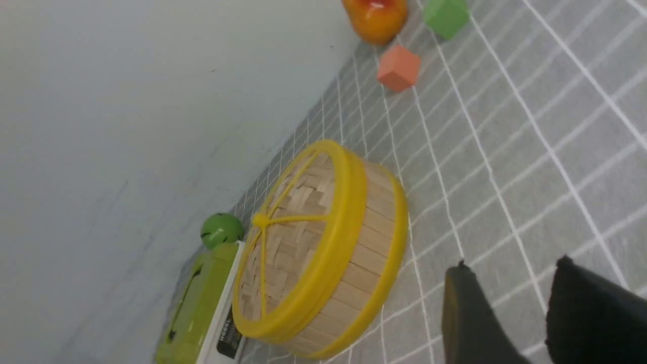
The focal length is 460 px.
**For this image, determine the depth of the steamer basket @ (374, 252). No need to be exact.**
Around 41 centimetres.

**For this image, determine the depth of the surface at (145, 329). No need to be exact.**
Around 125 centimetres.

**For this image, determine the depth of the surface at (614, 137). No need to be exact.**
Around 31 centimetres.

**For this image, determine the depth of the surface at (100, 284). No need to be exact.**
Around 113 centimetres.

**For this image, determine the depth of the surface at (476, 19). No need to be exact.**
Around 53 centimetres.

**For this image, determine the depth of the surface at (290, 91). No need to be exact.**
Around 86 centimetres.

